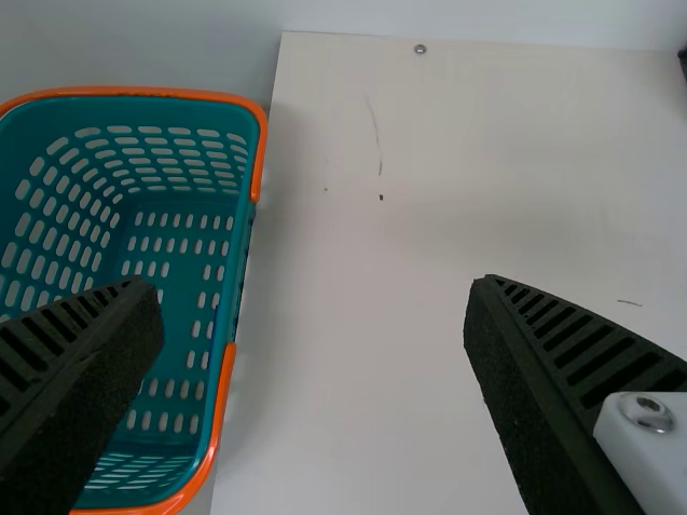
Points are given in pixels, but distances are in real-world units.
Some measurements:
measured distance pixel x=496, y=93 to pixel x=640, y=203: 0.20 m
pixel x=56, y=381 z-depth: 0.08 m
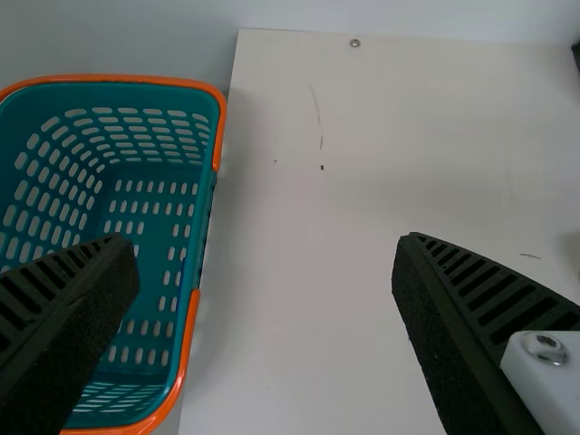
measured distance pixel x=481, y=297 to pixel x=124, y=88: 0.47 m
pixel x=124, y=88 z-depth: 0.44 m
